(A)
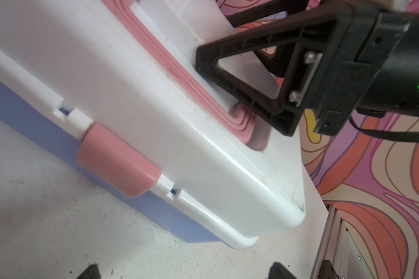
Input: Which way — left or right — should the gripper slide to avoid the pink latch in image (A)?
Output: Right.
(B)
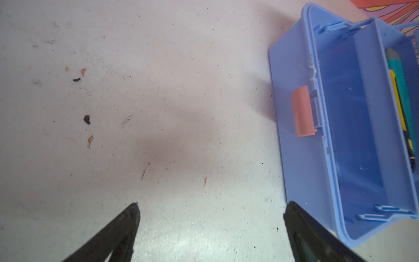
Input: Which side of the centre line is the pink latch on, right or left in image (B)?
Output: Right.
